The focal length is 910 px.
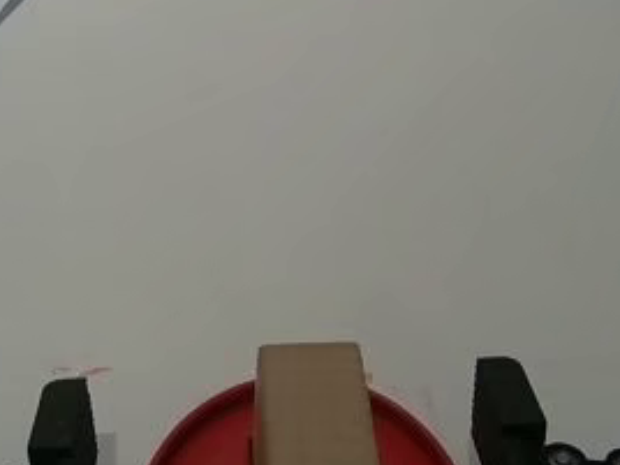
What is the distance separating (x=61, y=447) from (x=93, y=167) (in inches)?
3.90

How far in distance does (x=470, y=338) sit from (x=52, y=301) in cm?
9.9

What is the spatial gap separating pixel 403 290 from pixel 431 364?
2.1cm

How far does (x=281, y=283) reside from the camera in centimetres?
22.3

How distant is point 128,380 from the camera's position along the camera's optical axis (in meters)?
0.20

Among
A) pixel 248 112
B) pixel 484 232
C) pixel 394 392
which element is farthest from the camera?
pixel 248 112

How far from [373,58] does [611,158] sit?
2.92 inches

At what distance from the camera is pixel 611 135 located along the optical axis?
0.861 ft

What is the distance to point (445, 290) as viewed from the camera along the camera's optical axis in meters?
0.23

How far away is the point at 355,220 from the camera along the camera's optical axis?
23.7 centimetres

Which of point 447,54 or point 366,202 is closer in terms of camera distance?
point 366,202

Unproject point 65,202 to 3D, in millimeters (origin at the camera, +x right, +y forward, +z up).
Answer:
(-64, 234, 8)

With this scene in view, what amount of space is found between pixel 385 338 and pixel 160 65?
0.11 meters

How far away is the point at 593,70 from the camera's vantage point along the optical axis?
0.28 metres

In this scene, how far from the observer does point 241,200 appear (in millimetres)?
239

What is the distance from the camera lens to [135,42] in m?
0.27

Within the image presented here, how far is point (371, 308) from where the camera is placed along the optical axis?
8.66 inches

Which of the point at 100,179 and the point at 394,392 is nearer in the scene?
the point at 394,392

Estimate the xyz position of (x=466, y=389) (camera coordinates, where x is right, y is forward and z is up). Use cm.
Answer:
(3.5, 20.8, -3.5)

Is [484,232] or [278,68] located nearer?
[484,232]

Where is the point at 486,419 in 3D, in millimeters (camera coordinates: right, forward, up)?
(33, 179, -35)

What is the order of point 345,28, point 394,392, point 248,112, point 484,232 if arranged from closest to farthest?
1. point 394,392
2. point 484,232
3. point 248,112
4. point 345,28
